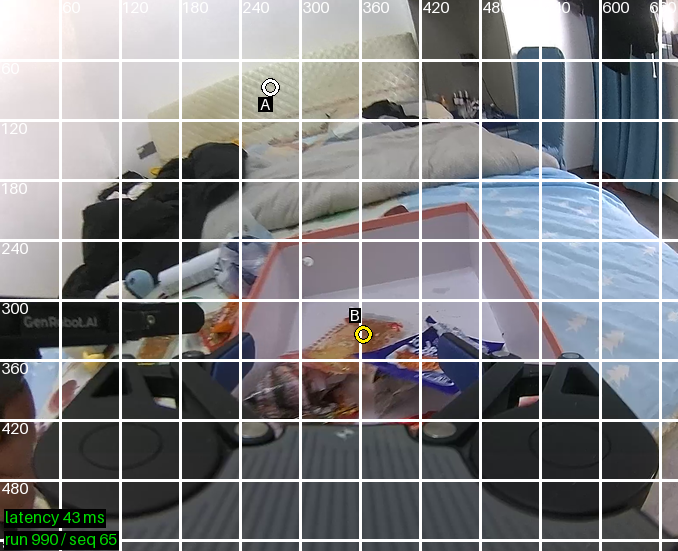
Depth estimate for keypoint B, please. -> 415 millimeters
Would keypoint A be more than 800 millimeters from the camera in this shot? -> Yes
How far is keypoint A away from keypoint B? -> 1796 millimeters
